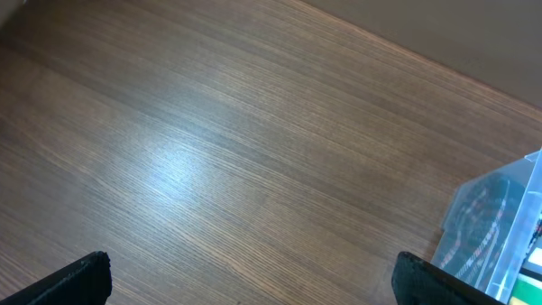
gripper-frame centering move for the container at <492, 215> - Right by 8.7 in, down by 3.5 in
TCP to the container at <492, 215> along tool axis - 5.9 in
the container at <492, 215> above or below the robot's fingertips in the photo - Above
